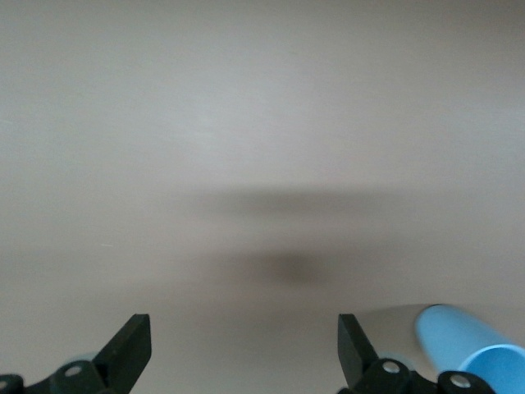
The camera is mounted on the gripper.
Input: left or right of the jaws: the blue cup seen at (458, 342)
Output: right
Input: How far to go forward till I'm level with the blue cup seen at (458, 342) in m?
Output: around 0.13m
